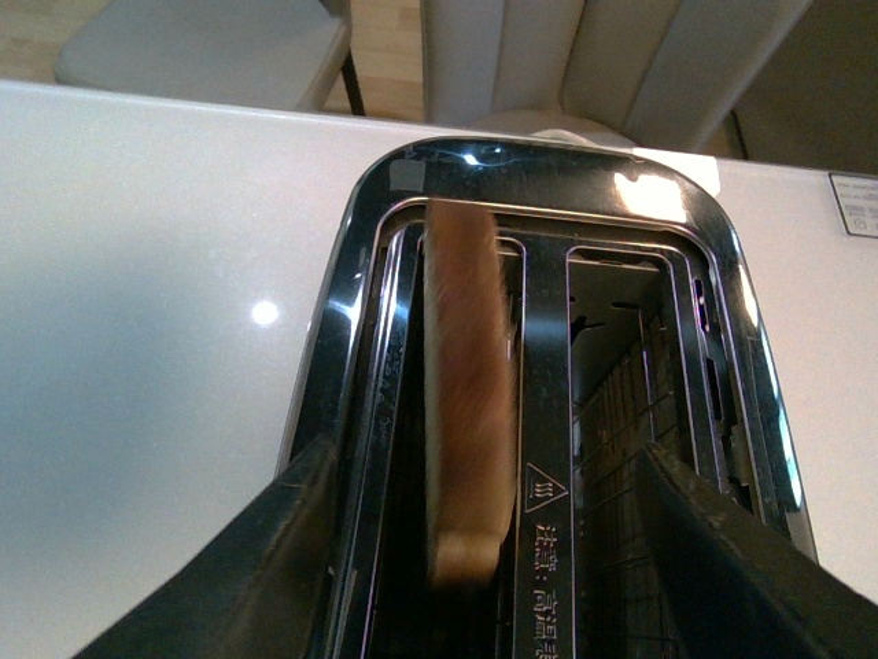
### I need the distance between the fingertips and the bread @ (x=464, y=398). In mm, please.
19 mm

